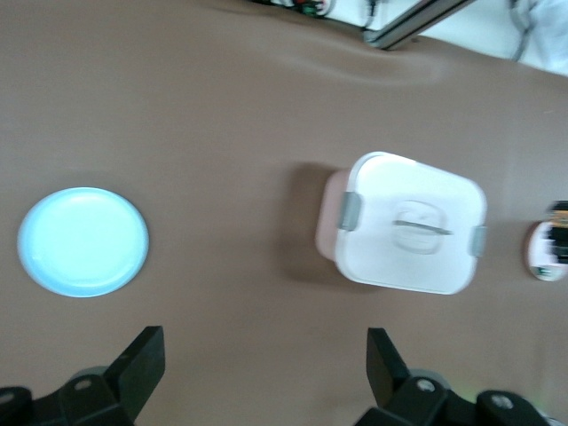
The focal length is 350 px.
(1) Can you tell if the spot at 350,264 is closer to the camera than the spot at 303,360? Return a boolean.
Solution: true
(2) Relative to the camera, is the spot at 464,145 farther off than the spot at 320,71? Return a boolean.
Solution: true
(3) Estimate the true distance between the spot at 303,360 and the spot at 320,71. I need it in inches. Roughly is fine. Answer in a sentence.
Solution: A straight line from the spot at 303,360 to the spot at 320,71 would be 25 in long.
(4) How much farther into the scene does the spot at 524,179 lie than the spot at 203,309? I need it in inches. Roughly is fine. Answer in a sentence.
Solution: The offset in depth of the spot at 524,179 relative to the spot at 203,309 is 12 in.
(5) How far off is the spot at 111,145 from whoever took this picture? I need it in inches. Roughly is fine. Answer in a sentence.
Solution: From the viewpoint of this photo, the spot at 111,145 is 23 in away.
